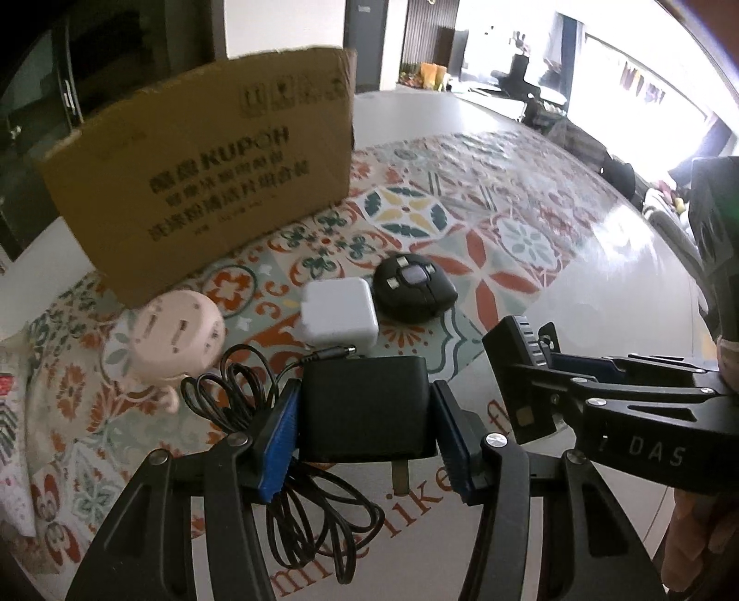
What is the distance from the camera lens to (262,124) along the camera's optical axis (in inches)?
5.82

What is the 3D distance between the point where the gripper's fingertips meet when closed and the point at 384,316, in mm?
76

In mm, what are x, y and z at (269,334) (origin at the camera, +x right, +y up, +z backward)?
(-65, -14, -183)

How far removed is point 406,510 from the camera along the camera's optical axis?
0.429 feet

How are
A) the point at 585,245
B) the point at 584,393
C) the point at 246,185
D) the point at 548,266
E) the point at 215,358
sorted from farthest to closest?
the point at 585,245
the point at 548,266
the point at 246,185
the point at 215,358
the point at 584,393

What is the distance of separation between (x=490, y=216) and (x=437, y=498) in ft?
0.890

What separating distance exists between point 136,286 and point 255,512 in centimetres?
18.1

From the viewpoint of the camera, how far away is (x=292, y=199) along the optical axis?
217 mm

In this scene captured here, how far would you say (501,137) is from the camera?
447 millimetres

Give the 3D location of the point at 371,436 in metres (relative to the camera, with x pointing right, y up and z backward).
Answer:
(0.002, -0.044, -0.096)

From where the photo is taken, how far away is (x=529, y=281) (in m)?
0.229

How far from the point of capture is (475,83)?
92.31 inches

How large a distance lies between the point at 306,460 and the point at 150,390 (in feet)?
0.466

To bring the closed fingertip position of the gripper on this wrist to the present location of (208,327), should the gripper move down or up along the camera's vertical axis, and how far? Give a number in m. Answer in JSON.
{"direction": "up", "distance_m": 0.027}

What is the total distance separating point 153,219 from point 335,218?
0.519 feet

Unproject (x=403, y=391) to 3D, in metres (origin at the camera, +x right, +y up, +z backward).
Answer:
(0.014, -0.029, -0.105)

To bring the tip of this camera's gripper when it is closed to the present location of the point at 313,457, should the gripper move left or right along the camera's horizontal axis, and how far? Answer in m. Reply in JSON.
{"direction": "left", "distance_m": 0.019}

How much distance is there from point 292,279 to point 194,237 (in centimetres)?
8.4

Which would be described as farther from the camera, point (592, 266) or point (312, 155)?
point (592, 266)

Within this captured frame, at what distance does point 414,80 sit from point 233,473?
2847 mm

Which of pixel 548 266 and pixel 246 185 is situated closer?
pixel 246 185

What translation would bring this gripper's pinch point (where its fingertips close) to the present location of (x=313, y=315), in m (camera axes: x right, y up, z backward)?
(-0.030, 0.034, -0.030)

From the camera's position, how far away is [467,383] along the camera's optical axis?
0.175m

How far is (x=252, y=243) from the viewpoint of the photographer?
0.228m

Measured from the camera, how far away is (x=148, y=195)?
12.9cm

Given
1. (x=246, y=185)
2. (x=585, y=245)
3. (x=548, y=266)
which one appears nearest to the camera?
(x=246, y=185)

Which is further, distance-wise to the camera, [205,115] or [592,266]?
[592,266]
